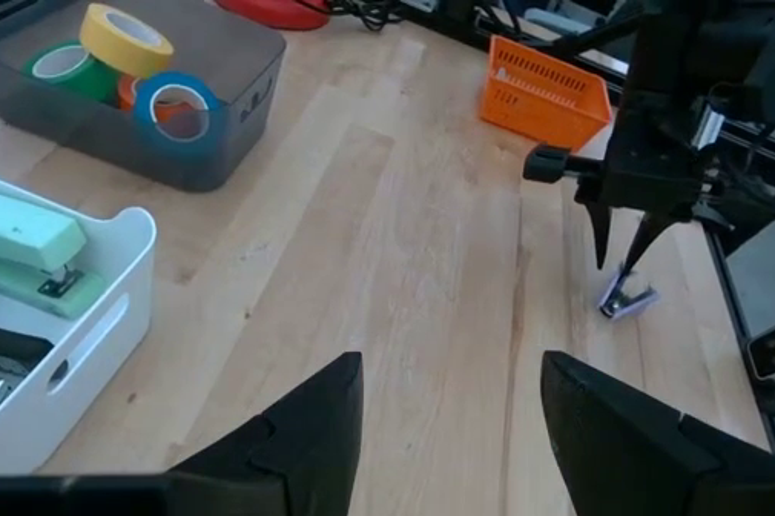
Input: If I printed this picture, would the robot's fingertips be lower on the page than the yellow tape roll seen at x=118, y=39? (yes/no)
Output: Yes
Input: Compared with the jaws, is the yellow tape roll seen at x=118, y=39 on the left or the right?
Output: Left
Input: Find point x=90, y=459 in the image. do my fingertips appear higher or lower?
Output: Higher
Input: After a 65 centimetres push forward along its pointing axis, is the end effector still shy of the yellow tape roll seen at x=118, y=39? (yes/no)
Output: No
